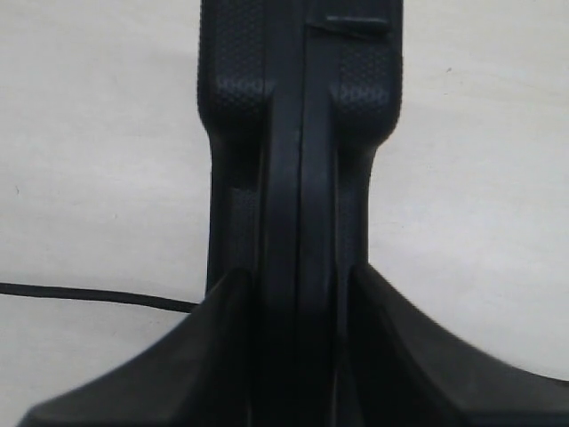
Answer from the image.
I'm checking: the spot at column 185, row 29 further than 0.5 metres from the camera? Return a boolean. false
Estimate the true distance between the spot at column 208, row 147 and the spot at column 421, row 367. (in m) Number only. 0.276
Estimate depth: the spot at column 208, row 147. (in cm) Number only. 32.5
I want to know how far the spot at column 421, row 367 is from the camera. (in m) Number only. 0.067
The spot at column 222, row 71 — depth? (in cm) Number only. 11.9
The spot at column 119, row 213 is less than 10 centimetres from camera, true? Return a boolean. false
